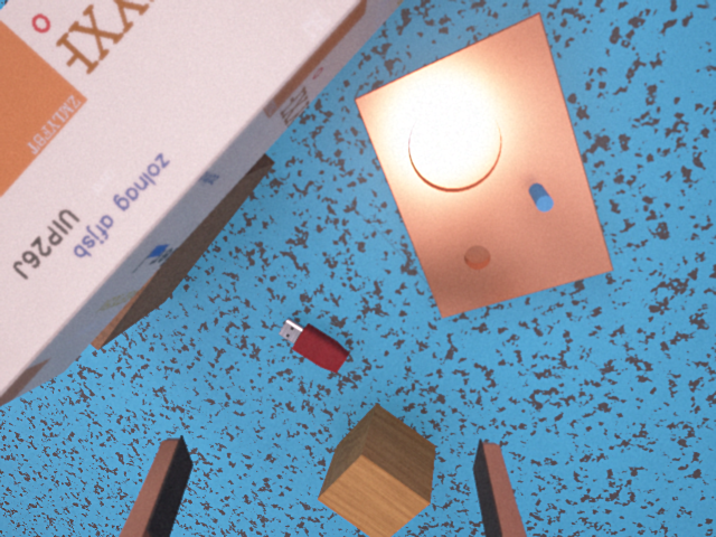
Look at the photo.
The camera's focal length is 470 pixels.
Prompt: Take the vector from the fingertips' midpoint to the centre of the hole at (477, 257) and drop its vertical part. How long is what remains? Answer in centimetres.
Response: 6 centimeters.

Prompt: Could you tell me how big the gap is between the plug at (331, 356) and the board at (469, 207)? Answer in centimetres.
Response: 4 centimeters.

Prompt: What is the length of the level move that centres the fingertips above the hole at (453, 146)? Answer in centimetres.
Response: 8 centimeters.

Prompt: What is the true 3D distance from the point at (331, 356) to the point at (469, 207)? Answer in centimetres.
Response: 7 centimeters.

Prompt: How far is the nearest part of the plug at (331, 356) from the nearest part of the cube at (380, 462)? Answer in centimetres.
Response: 2 centimeters.

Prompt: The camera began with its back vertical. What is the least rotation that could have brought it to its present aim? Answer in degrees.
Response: 66 deg.

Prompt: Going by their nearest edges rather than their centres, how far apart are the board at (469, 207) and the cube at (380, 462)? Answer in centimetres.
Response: 5 centimeters.

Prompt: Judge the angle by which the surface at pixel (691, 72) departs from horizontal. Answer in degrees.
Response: 0 deg.

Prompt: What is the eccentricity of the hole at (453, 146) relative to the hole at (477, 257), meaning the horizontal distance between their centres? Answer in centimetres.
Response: 3 centimeters.

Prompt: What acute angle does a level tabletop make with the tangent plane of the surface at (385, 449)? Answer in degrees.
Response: 90 deg.

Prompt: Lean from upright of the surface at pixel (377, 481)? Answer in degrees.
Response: 90 deg.

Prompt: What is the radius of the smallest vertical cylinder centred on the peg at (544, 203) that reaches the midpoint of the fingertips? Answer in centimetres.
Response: 8 centimeters.

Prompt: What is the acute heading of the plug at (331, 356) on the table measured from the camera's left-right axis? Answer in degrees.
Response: 30 deg.

